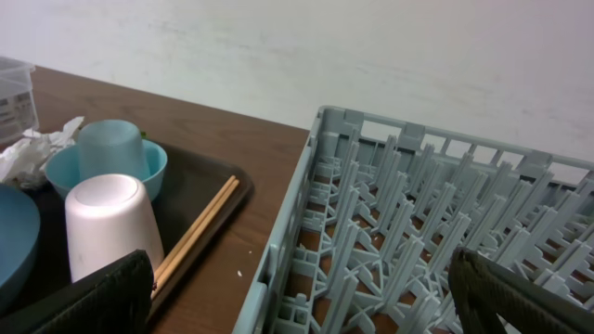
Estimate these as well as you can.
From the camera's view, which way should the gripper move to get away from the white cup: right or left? Right
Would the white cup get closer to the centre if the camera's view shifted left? Yes
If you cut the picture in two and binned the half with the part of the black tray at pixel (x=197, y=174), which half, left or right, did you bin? Left
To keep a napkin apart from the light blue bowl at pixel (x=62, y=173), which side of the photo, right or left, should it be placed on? Right
